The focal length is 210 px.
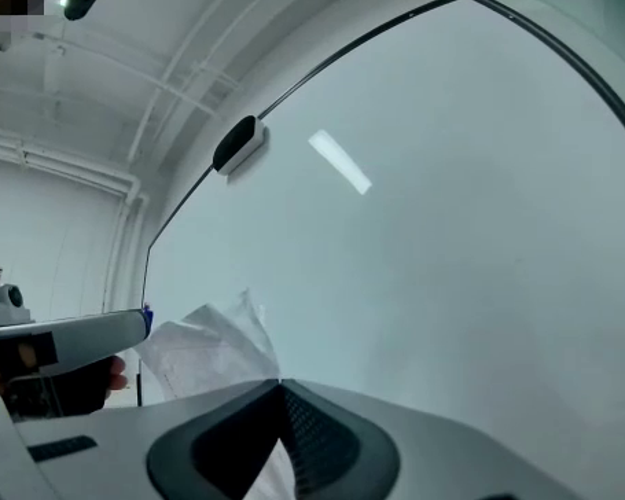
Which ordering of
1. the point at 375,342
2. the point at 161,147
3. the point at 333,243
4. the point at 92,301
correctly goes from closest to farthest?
the point at 375,342 < the point at 333,243 < the point at 92,301 < the point at 161,147

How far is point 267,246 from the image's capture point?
0.238m

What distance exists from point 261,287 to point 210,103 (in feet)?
7.664

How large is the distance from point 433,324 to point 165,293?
0.580 meters

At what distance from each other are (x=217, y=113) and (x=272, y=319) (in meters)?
2.106

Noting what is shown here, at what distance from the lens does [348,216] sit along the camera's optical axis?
18.3 centimetres

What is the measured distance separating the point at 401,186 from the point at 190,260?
39.8 centimetres

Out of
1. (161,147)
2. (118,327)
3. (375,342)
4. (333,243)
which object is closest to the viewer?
(118,327)

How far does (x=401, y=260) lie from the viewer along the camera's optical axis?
14.6 centimetres

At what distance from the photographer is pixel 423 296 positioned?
130mm

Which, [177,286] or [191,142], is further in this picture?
[191,142]

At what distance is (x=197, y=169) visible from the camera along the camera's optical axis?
1529mm

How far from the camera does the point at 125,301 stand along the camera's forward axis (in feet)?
4.872

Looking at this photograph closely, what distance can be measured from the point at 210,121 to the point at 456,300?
93.22 inches

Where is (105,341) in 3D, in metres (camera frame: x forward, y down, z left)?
(0.081, 0.053, 0.126)

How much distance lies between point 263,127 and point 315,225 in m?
0.230

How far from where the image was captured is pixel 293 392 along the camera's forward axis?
8.2 cm

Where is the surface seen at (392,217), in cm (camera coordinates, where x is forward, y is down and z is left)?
(15.9, -2.5, -6.1)

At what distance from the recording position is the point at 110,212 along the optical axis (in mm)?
1586

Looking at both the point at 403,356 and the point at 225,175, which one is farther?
the point at 225,175

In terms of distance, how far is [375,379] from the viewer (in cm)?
12.9

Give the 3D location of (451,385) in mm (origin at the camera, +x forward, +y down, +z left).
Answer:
(102, 79, -89)
